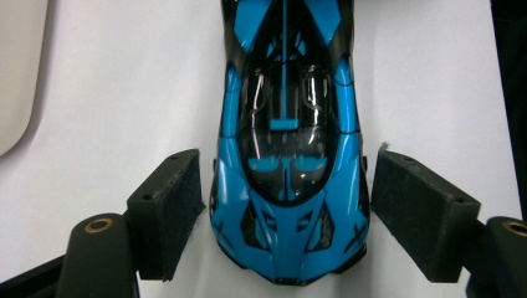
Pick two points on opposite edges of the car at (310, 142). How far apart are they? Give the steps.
Physical size ≈ 6.4 cm
Endpoints: (218, 142), (361, 142)
Apparent size = 361 - 218 = 143 px
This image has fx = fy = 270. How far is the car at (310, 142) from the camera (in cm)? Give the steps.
Depth = focal length · physical size / apparent size = 270 · 6.4 / 143 = 12.1 cm
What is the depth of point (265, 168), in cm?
11.7
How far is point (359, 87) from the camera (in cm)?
14.7
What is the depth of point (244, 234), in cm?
11.3
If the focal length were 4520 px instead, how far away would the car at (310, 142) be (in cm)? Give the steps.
Depth = focal length · physical size / apparent size = 4520 · 6.4 / 143 = 202.3 cm
